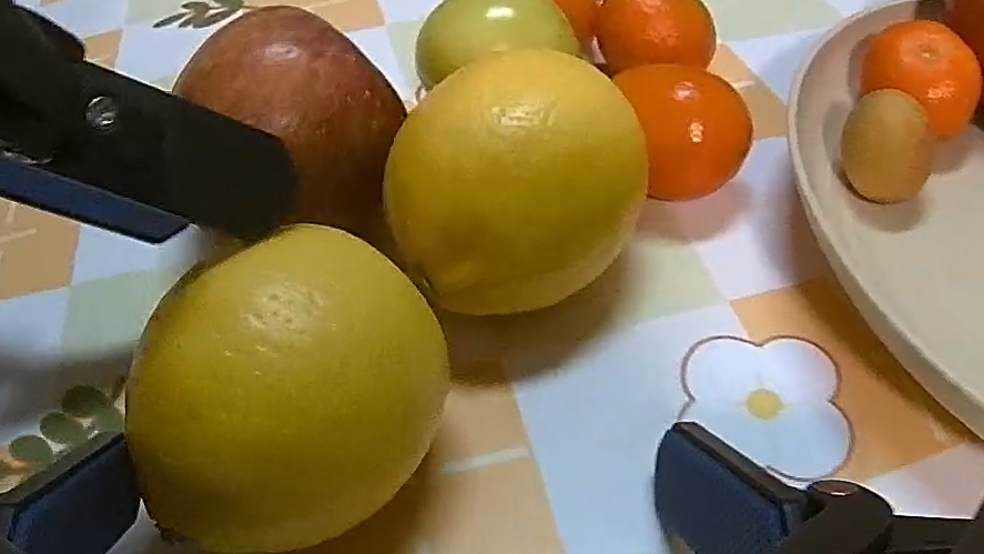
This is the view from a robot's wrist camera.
Is the large lemon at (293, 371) too wide for the robot's fingers, which open to 80 mm?
=> no
Should the large lemon be slid right or left to be centred horizontally, assuming the camera doesn't move?
=> right
